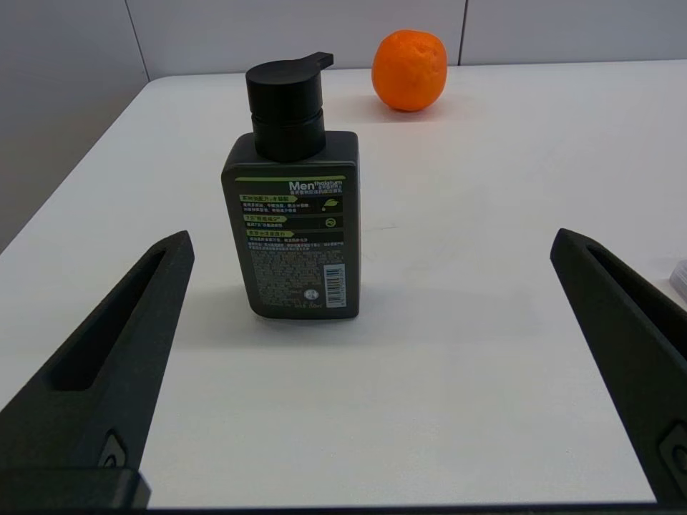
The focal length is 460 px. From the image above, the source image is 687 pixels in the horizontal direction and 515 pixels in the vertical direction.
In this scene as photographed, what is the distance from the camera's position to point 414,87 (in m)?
0.449

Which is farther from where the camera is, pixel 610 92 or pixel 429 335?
pixel 610 92

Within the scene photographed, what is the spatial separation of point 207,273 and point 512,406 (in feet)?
0.662

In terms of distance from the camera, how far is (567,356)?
246mm

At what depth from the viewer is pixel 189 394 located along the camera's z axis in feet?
0.775

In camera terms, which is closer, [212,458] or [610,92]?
[212,458]

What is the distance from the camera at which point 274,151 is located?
20.7cm

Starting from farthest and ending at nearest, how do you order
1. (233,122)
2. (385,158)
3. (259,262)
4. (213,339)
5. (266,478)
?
(233,122)
(385,158)
(213,339)
(259,262)
(266,478)

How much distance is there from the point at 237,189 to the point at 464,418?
153 millimetres

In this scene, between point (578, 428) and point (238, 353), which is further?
point (238, 353)

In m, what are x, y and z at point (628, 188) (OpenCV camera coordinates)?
(0.227, -0.055, 0.366)

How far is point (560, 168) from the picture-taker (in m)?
0.392

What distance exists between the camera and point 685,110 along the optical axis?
468mm

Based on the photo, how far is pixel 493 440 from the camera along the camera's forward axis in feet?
0.693

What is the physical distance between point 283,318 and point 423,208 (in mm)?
147

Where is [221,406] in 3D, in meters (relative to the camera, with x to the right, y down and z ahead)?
(-0.061, 0.075, 0.230)

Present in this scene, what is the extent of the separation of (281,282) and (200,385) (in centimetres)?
6.8

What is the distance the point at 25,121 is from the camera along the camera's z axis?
2.046ft

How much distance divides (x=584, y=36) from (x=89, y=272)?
23.57 inches

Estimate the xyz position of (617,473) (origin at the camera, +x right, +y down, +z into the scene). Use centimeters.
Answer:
(11.9, 9.4, 19.8)

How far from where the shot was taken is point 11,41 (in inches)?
21.96

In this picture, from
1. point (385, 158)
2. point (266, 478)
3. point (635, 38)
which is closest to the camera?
point (266, 478)

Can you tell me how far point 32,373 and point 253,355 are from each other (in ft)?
0.400
